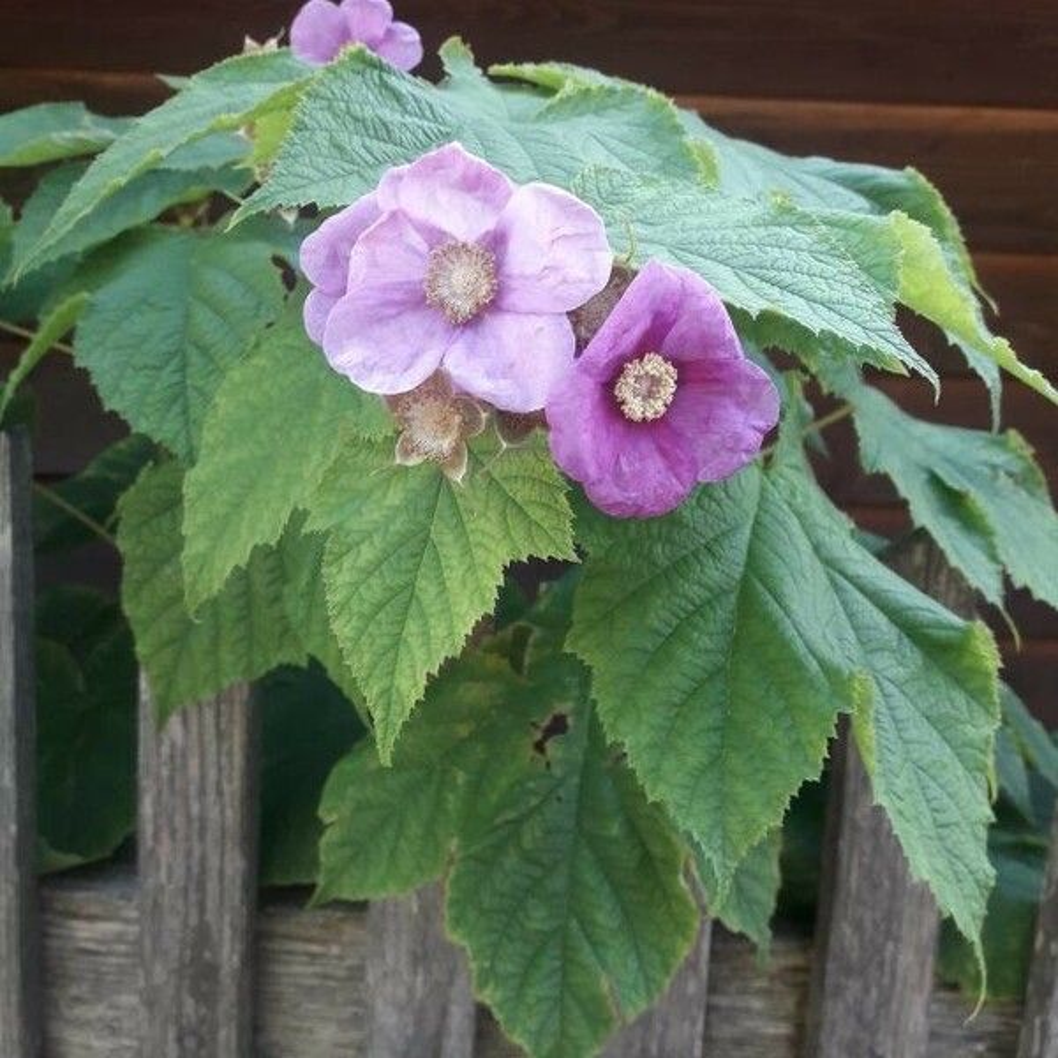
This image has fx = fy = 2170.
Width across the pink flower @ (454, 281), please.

46 mm

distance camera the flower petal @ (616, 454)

346 mm

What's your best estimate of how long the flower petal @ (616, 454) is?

26 mm

